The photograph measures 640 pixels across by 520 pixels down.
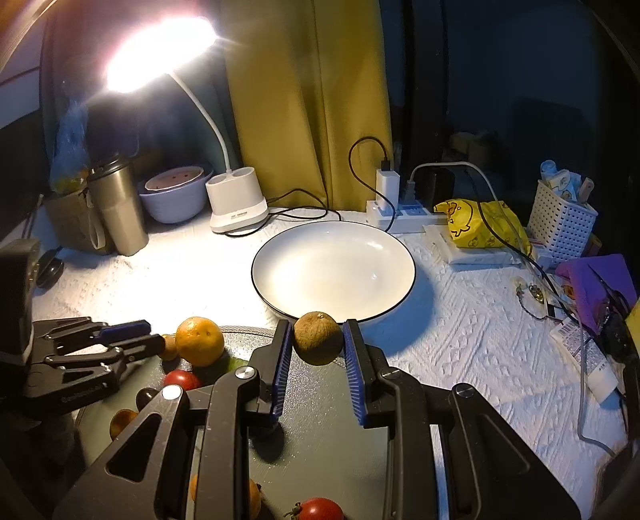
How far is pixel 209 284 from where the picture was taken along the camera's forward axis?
0.937 ft

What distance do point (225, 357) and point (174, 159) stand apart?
1.552ft

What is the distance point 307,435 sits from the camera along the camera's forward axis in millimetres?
146

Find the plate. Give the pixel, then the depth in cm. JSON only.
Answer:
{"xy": [280, 244], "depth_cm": 31.1}

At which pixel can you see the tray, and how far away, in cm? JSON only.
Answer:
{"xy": [320, 448], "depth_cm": 13.7}

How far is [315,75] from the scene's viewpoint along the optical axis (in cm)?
29.2

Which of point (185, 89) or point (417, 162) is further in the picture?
point (417, 162)

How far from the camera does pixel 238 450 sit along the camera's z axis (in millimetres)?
44

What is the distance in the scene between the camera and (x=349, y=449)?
0.135 meters

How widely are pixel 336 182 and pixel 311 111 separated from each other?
13.0 centimetres

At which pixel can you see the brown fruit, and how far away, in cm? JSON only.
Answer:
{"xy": [318, 337], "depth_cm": 10.6}

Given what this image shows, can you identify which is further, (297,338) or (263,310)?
(263,310)

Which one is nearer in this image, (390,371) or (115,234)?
(390,371)

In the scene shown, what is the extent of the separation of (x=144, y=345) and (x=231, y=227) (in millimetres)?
258

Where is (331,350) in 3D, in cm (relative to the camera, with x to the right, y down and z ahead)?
(0.6, 4.0, 10.7)

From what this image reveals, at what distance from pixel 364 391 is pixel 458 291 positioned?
24.1 cm

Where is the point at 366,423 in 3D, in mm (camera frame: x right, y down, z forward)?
(15, 50, 63)

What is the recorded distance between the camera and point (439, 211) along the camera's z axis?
0.359m

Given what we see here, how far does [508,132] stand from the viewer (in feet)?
1.098

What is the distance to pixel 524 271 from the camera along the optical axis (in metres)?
0.265
